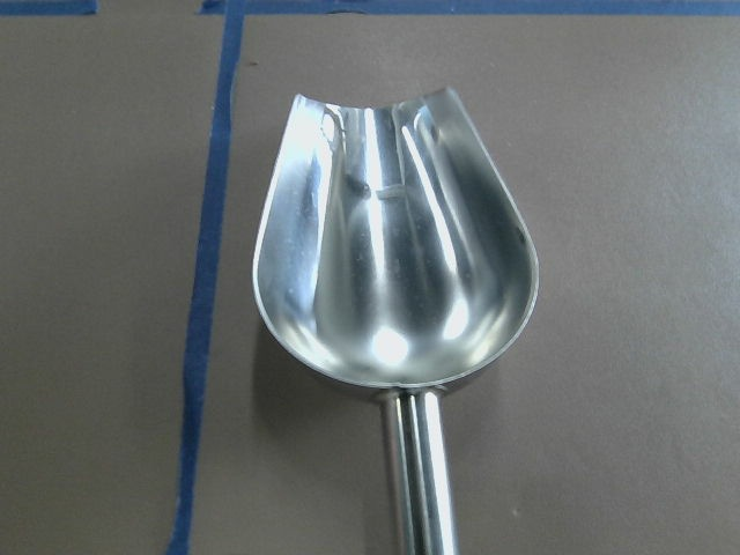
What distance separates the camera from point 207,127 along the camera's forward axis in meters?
0.256

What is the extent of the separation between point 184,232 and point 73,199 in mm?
55

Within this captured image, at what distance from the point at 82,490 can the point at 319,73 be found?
21.1 cm

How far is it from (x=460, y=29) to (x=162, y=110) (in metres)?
0.157

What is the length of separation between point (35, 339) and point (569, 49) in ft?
0.936

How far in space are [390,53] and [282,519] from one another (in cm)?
22.1

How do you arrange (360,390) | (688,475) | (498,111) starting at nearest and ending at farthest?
(360,390) → (688,475) → (498,111)

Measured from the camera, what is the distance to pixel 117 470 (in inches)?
7.96

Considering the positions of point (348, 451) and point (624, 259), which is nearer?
point (348, 451)

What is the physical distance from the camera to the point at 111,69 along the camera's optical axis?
0.267 meters

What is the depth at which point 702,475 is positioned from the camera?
0.672ft

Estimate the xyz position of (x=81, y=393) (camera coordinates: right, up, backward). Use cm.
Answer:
(-11.5, -4.7, -21.2)

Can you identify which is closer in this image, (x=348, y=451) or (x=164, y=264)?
(x=348, y=451)

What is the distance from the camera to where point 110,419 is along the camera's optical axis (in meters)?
0.209

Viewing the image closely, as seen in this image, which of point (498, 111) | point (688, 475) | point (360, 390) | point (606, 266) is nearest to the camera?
point (360, 390)

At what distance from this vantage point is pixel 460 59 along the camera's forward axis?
272 mm

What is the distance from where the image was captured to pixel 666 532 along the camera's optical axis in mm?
198

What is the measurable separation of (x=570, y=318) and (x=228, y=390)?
14.4 cm

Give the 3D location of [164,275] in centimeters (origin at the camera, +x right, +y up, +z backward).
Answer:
(-8.9, 0.0, -23.0)

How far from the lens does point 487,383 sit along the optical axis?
21.6cm

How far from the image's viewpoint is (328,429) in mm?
208

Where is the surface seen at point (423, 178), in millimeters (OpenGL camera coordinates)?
(22, 41, -226)

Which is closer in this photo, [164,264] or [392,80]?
[164,264]
